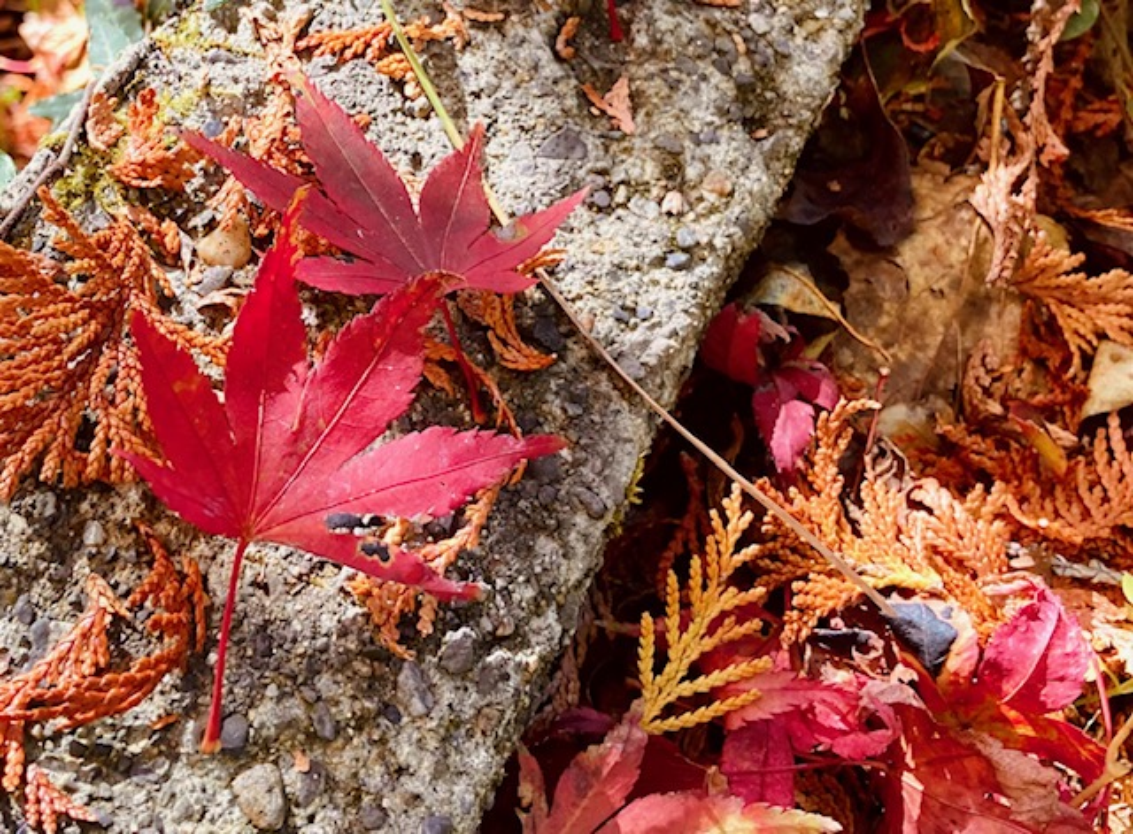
Input: Is it the crimson maple leaf at pixel (308, 432) or the brown dried fern at pixel (703, 629) that's farther from the camera?
Output: The brown dried fern
Input: Is the crimson maple leaf at pixel (308, 432) more than 10 cm wide, edge to edge? Yes or no?
Output: No
Input: Find the true width of the dried cedar sprig at pixel (877, 535). Report lengths in cm.
Output: Around 3.1 cm
Input: What's the actual width across the thin bare stick at pixel (721, 463) in cm?
Output: Around 0.1 cm
Input: Which one is farther, camera-wise: the thin bare stick at pixel (721, 463) or the maple leaf stem at pixel (222, 654)?
Output: The thin bare stick
